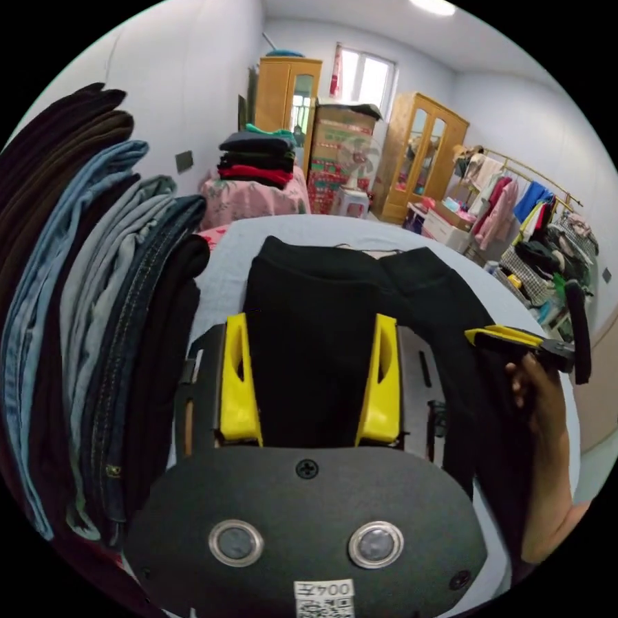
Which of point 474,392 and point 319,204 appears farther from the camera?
point 319,204

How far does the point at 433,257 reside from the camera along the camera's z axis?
0.412 m

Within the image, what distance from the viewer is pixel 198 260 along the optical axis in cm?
24.0

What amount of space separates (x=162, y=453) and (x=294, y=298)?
0.824ft

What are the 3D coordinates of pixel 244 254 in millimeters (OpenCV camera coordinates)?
(-127, -108, 366)

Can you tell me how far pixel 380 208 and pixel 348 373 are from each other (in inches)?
125.83

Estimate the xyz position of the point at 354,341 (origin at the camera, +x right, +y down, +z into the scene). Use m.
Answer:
(0.059, 0.040, 0.242)

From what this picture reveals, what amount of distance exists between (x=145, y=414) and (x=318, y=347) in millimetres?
200

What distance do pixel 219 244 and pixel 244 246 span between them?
0.061m

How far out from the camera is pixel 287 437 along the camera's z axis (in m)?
0.163

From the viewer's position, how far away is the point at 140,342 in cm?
12.9

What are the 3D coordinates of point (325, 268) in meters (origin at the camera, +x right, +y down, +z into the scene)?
(0.028, -0.069, 0.331)

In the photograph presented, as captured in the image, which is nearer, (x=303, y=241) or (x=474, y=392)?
(x=474, y=392)

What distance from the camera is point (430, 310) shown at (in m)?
0.306

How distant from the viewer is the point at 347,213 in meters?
2.129

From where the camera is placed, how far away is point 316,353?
0.223m

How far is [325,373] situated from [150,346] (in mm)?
185

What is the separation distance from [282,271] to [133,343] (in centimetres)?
23.1

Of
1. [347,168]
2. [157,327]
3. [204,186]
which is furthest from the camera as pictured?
[347,168]

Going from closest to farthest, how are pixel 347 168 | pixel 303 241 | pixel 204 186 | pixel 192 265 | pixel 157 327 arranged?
pixel 157 327 → pixel 192 265 → pixel 303 241 → pixel 204 186 → pixel 347 168

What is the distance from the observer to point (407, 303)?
309 mm

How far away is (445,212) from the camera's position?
5.913 feet

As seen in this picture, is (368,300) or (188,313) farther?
(368,300)
